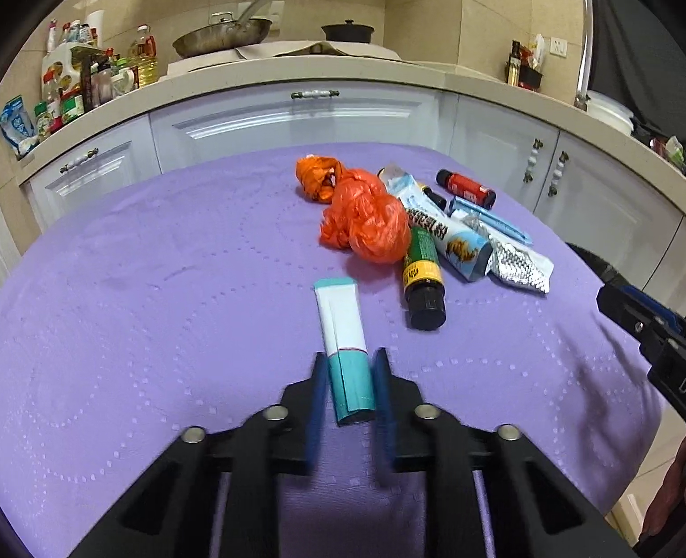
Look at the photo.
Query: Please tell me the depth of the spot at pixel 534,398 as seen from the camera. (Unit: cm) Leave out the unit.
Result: 10.9
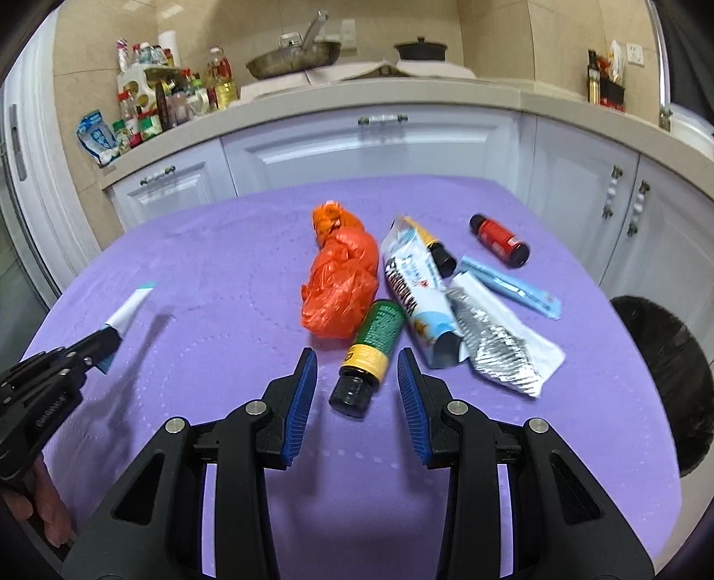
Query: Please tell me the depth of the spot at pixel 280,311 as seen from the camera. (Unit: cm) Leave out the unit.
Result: 20.5
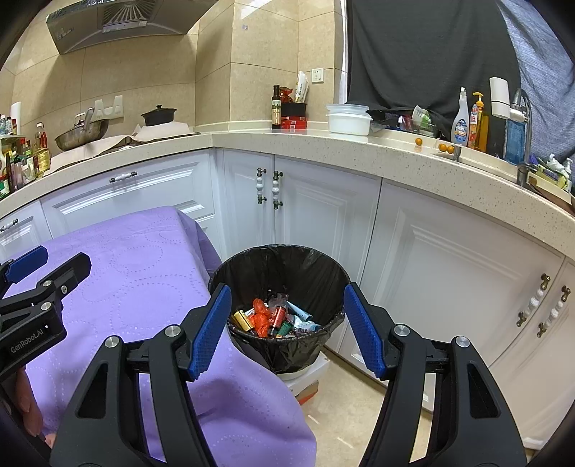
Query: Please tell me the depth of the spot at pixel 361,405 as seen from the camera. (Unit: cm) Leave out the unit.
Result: 60.2
